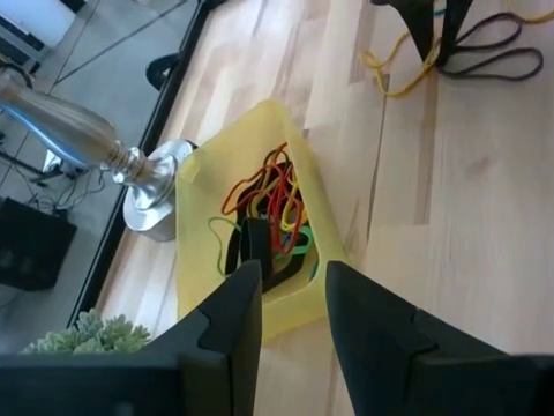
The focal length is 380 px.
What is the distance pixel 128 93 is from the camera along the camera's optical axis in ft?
9.970

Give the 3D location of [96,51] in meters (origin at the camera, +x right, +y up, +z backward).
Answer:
(-2.031, 1.756, -4.095)

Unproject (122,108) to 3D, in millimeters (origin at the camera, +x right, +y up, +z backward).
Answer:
(-1257, 813, -2988)

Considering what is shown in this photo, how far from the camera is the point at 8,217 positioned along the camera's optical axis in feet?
7.578

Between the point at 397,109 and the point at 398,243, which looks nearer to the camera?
the point at 398,243

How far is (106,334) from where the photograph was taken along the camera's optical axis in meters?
0.264

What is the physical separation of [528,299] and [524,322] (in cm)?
1.3

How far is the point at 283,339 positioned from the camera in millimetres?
295

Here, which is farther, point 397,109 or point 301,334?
point 397,109

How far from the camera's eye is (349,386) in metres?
0.088

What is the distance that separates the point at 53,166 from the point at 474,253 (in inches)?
140.80

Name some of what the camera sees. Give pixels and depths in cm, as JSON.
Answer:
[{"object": "bin", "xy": [206, 231], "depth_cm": 35.7}]

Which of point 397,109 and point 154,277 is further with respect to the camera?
point 154,277

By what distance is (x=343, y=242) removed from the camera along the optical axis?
0.303 m

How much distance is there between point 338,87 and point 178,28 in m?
3.097

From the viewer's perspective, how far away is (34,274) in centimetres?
236.7

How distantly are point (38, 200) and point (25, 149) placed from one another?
86.0cm

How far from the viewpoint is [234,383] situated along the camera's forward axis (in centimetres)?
6.2
